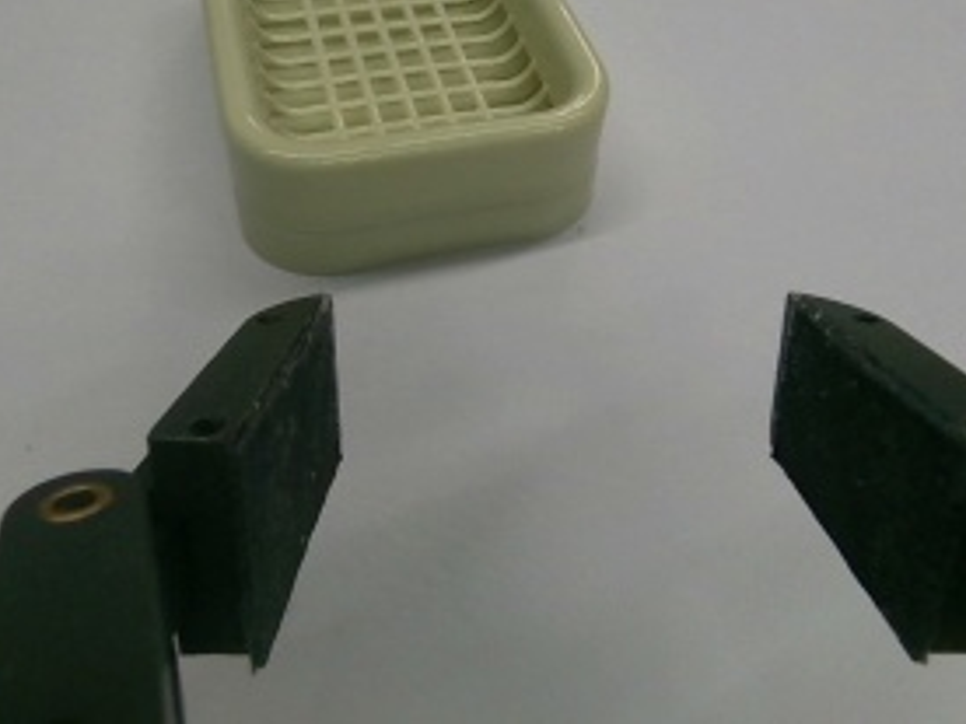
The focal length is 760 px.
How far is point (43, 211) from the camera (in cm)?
17.9
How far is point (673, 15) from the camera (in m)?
0.24
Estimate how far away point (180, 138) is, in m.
0.20
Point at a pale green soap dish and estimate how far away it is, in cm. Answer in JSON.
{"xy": [414, 85], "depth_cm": 19.5}
